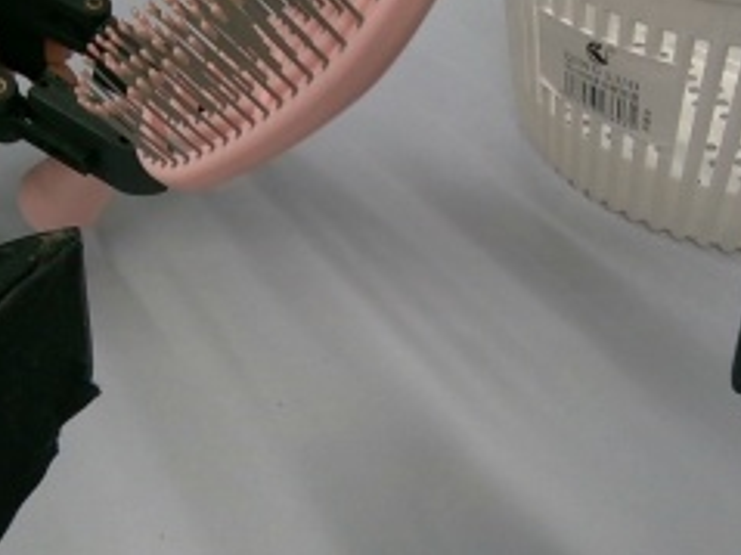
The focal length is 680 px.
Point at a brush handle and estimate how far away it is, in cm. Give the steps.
Position in the image: (63, 193)
Edge pixels: (23, 184), (96, 218)
Apparent span = √((96 − 23)² + (218 − 184)²) = 81 px
True span ≈ 2.9 cm
Distance from the camera = focal length × true span / apparent span = 680 × 2.9 / 81 = 24.3 cm
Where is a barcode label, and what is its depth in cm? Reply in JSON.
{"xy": [615, 85], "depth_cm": 19.4}
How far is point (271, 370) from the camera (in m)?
0.23
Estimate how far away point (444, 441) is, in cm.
19.7
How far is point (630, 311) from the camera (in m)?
0.21
